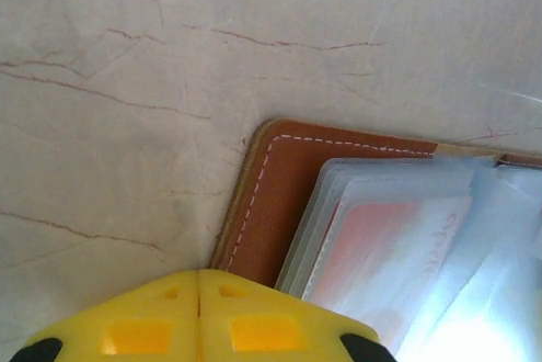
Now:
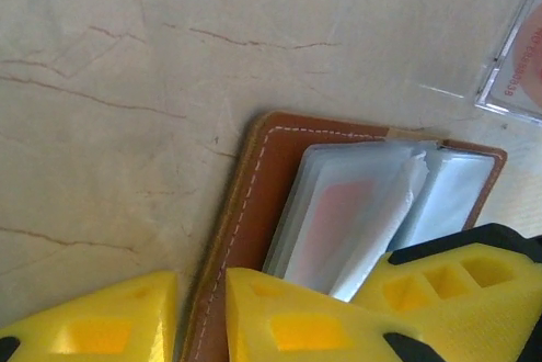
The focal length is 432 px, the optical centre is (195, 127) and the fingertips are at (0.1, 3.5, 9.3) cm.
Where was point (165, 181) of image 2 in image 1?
[189, 181]
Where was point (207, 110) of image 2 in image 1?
[232, 111]
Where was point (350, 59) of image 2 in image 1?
[398, 60]
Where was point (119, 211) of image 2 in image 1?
[142, 208]
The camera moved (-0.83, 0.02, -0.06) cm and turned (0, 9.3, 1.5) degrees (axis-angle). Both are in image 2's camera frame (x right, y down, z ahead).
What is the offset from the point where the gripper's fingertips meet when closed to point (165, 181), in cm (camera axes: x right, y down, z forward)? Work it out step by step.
Same point in image 1: (189, 181)
Lens distortion: small
With the camera's turn undone = (189, 181) rotated by (0, -9.3, -1.5) degrees = (120, 183)
Shift in x = 120 - 165 = -45 px
Pixels from centre = 120 - 195 = -75 px
Depth = (focal length · move right - pixels from centre · move ahead) / shift = (432 · (-0.83) - (-75) · (-0.06)) / (-45) = (-358.56 - 4.5) / (-45) = -363.06 / (-45) = 8.1 cm
Right of the camera = (x - centre x) · depth / focal length = (165 - 195) · 8.1 / 432 = -0.6 cm
Down from the camera = (y - centre y) · depth / focal length = (181 - 127) · 8.1 / 432 = 1.0 cm
Offset = (right, down, depth) - fingertips = (-0.6, 1.0, 8.1) - (0.1, 3.5, 9.3) = (-0.7, -2.5, -1.2) cm
Between the fingers? no
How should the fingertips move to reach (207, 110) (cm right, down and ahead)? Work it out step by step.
Same point in image 1: (232, 111)
Lens distortion: small
With the camera's turn undone = (232, 111) rotated by (0, -9.3, -1.5) degrees = (161, 111)
Shift in x = 161 - 207 = -46 px
Pixels from centre = 161 - 195 = -34 px
Depth = (focal length · move right - pixels from centre · move ahead) / shift = (432 · (-0.83) - (-34) · (-0.06)) / (-46) = (-358.56 - 2.04) / (-46) = -360.6 / (-46) = 7.8 cm
Right of the camera = (x - centre x) · depth / focal length = (207 - 195) · 7.8 / 432 = 0.2 cm
Down from the camera = (y - centre y) · depth / focal length = (110 - 127) · 7.8 / 432 = -0.3 cm
Offset = (right, down, depth) - fingertips = (0.2, -0.3, 7.8) - (0.1, 3.5, 9.3) = (0.1, -3.8, -1.5) cm
Between the fingers? no
